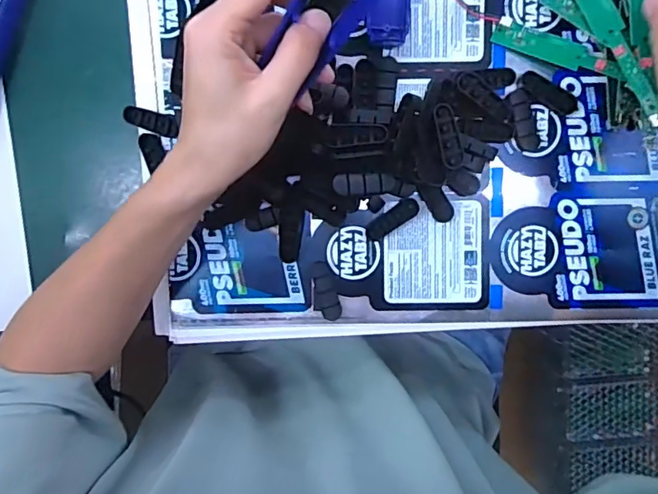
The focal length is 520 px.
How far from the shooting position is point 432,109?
0.385 m

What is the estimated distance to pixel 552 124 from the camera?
0.410 metres

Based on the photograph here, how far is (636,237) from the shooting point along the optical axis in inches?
16.42

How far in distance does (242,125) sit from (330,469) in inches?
9.61

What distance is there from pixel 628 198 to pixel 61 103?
1.533 ft

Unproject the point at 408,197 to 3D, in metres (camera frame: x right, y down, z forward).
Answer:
(0.064, -0.040, 0.413)

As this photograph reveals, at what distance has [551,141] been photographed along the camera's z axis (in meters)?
0.411

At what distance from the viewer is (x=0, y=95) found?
1.387ft

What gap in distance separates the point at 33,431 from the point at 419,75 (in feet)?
1.230

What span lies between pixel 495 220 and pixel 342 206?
127 mm

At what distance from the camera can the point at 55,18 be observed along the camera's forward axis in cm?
41.8

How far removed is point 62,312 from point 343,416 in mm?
234

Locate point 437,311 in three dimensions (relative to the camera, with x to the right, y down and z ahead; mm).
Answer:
(90, 53, 425)

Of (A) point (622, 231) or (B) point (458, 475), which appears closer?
(B) point (458, 475)

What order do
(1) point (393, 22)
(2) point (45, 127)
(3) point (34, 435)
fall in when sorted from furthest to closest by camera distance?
(2) point (45, 127)
(1) point (393, 22)
(3) point (34, 435)

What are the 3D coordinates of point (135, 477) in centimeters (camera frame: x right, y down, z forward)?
(-14.2, 16.9, 38.1)

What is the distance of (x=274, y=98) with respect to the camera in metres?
0.294

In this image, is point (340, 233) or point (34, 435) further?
point (340, 233)

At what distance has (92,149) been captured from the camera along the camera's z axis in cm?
43.8

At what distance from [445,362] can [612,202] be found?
25.0cm

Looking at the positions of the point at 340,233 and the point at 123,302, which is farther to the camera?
the point at 340,233

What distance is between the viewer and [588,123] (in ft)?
1.348

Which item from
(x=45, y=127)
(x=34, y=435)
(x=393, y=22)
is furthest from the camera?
(x=45, y=127)
